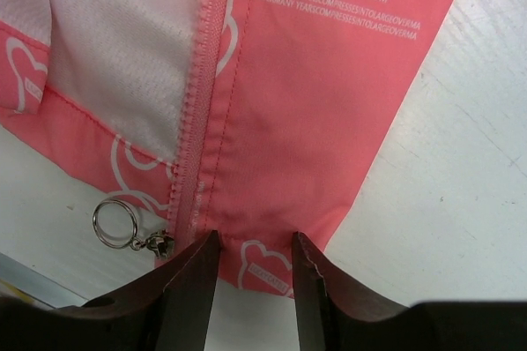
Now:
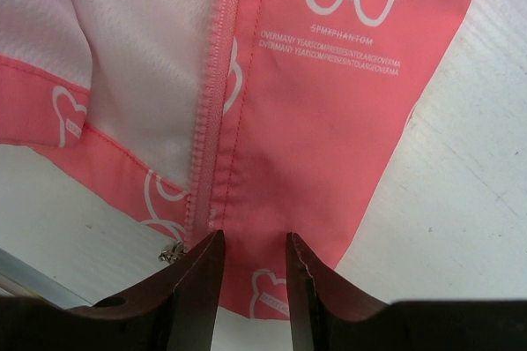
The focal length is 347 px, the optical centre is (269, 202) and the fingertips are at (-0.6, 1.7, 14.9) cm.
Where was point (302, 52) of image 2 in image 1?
[305, 7]
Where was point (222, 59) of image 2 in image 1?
[216, 12]
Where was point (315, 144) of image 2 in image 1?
[316, 111]
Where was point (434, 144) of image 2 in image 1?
[447, 105]
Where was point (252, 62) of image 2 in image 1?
[249, 16]
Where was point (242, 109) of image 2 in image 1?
[237, 70]
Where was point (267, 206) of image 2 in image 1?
[261, 177]
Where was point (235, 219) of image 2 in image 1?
[225, 193]
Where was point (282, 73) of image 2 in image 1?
[282, 31]
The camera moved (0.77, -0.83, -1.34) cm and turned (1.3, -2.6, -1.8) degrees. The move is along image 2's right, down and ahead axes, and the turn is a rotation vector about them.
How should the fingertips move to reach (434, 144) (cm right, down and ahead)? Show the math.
Same point in image 1: (447, 105)
Lens distortion: small
Without the rotation = (447, 105) rotated by (-1.3, 2.6, 1.8) degrees = (469, 117)
Parallax in x = 469 - 434 = 35 px
Pixels from centre = 469 - 269 = 200 px
Depth = (focal length × move right - pixels from centre × move ahead) / parallax = (347 × 0.77 - 200 × (-1.34)) / 35 = (267.19 - (-268)) / 35 = 535.19 / 35 = 15.3 cm
Right of the camera = (x - centre x) × depth / focal length = (434 - 269) × 15.3 / 347 = 7.3 cm
Down from the camera = (y - centre y) × depth / focal length = (144 - 202) × 15.3 / 347 = -2.6 cm
Offset = (right, down, depth) - fingertips = (7.3, -2.6, 15.3) - (-0.6, 1.7, 14.9) = (7.9, -4.3, 0.4) cm
Between the fingers? no
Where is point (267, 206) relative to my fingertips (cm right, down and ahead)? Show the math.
Same point in image 1: (261, 177)
Lens distortion: small
Without the rotation = (261, 177) rotated by (-1.3, 2.6, 1.8) degrees = (277, 185)
Parallax in y = 185 - 206 = -21 px
Pixels from centre = 185 - 202 = -17 px
Depth = (focal length × move down - pixels from centre × move ahead) / parallax = (347 × (-0.83) - (-17) × (-1.34)) / (-21) = (-288.01 - 22.78) / (-21) = -310.79 / (-21) = 14.8 cm
Right of the camera = (x - centre x) × depth / focal length = (267 - 269) × 14.8 / 347 = -0.1 cm
Down from the camera = (y - centre y) × depth / focal length = (206 - 202) × 14.8 / 347 = 0.2 cm
Offset = (right, down, depth) - fingertips = (-0.1, 0.2, 14.8) - (-0.6, 1.7, 14.9) = (0.5, -1.5, -0.1) cm
Between the fingers? maybe
